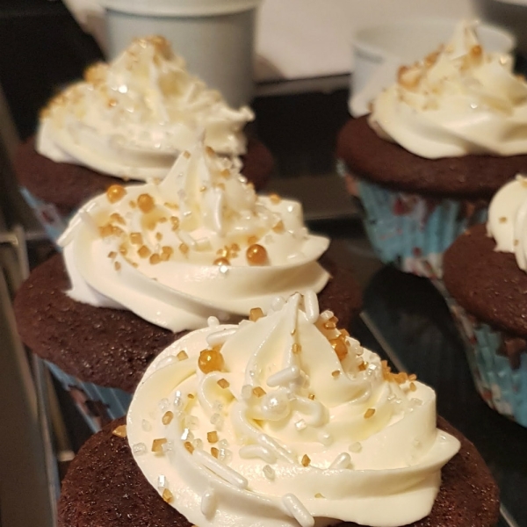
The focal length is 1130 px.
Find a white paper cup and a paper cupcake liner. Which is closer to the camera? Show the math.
White paper cup: pixel (405, 52), depth: about 42.1 cm
Paper cupcake liner: pixel (414, 227), depth: about 33.3 cm
Compare the depths: 33.3 < 42.1
Answer: paper cupcake liner
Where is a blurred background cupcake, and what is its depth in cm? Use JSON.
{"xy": [168, 274], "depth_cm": 25.5}
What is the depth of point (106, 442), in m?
0.225
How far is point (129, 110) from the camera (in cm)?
31.9
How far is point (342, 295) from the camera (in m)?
0.270
